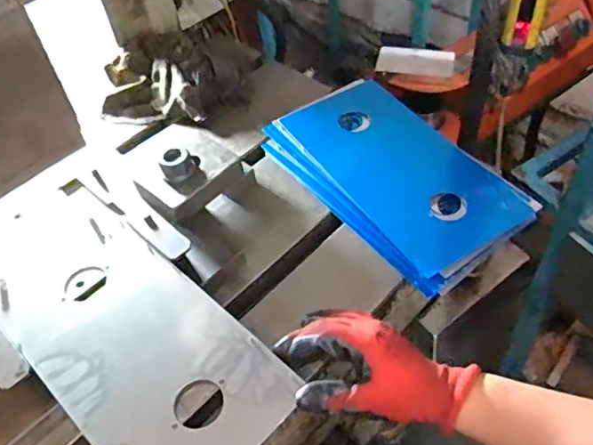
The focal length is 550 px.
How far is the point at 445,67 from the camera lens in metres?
0.884

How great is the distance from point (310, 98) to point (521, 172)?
38.2 cm

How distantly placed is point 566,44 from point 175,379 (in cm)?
96.5

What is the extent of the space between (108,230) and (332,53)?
6.844ft

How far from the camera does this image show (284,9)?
2.457m

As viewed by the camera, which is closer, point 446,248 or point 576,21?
point 446,248

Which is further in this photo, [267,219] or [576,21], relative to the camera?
[576,21]

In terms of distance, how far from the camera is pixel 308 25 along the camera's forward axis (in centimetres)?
244.2

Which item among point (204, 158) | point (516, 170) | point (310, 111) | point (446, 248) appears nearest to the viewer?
point (446, 248)

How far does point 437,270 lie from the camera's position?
0.541m

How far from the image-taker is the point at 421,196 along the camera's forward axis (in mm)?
600

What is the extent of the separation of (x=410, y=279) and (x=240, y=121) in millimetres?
333

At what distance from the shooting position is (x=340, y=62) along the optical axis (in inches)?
96.76

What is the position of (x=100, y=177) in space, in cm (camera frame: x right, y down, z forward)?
(-21.7, -5.1, 61.6)

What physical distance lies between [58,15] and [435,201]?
2.153 ft

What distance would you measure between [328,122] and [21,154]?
36.3cm

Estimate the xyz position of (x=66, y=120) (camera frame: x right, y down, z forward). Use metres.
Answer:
(-0.198, -0.088, 0.476)

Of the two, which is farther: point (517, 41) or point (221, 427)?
point (517, 41)

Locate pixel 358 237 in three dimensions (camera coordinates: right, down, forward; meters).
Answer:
(0.069, 0.016, 0.612)

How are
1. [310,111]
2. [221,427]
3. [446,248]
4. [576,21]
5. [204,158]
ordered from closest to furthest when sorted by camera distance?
[221,427], [446,248], [204,158], [310,111], [576,21]

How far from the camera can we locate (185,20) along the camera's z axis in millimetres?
1047

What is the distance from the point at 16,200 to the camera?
24.02 inches

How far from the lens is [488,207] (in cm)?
58.1
